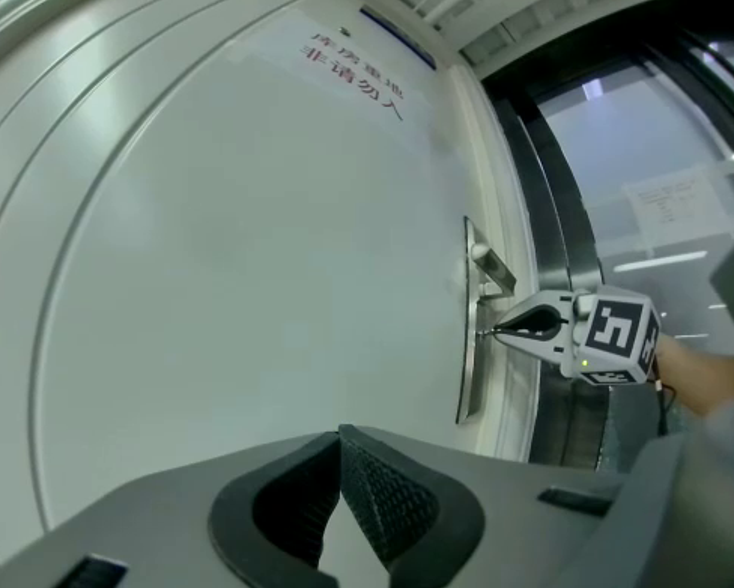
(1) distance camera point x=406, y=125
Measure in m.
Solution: 0.334 meters.
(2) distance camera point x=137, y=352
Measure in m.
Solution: 0.096 meters.
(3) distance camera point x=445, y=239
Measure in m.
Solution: 0.332 meters.
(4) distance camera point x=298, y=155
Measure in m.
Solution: 0.197 meters.
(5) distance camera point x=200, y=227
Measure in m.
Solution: 0.134 meters.
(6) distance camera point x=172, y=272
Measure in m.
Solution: 0.118 meters.
